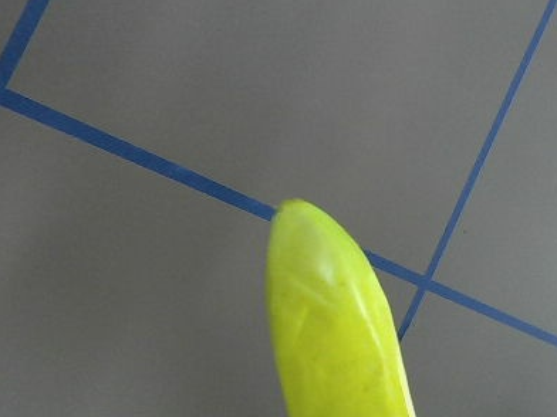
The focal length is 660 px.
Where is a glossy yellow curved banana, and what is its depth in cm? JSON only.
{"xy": [328, 312], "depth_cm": 16.7}
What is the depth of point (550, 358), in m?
0.72
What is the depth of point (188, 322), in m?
0.46
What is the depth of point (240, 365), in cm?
49.3
